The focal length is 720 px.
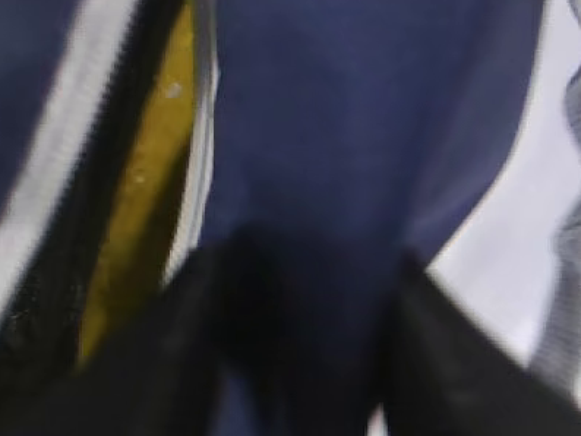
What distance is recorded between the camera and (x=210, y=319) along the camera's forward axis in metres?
0.097

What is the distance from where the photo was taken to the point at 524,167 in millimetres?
316

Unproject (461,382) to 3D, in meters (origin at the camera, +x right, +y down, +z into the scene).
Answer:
(0.019, 0.018, 0.080)

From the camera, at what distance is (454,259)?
321 millimetres

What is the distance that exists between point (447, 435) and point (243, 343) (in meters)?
0.047

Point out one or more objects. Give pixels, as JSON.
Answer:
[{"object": "yellow fruit", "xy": [145, 183]}]

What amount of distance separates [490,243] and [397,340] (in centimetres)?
23.7

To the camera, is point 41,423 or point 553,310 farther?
point 553,310

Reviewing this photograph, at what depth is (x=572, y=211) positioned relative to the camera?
0.316 metres

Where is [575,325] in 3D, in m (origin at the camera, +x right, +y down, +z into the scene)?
(0.122, 0.045, 0.313)

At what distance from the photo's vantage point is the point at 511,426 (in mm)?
72

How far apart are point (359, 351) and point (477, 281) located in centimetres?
22.8

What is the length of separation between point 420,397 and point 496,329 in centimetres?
25.0

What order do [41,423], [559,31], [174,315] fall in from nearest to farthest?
[41,423]
[174,315]
[559,31]

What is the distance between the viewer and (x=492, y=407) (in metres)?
0.075

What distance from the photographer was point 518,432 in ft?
0.232

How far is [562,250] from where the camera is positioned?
1.039 feet

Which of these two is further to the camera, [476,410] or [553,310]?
[553,310]
